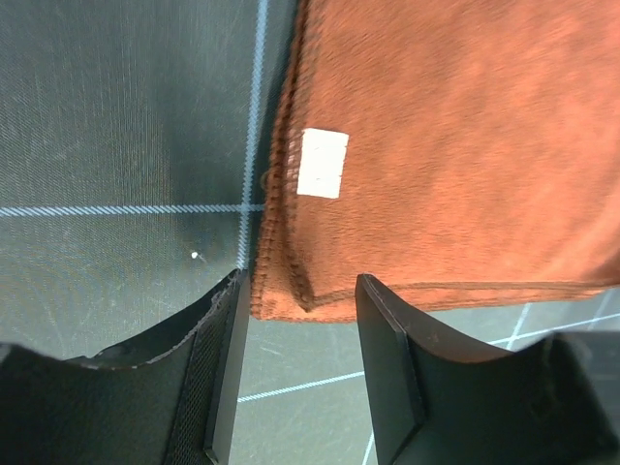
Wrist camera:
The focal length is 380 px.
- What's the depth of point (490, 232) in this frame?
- I'd estimate 211 mm.
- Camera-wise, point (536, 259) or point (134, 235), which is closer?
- Point (134, 235) is closer.
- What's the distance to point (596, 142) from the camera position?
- Its depth is about 214 mm.
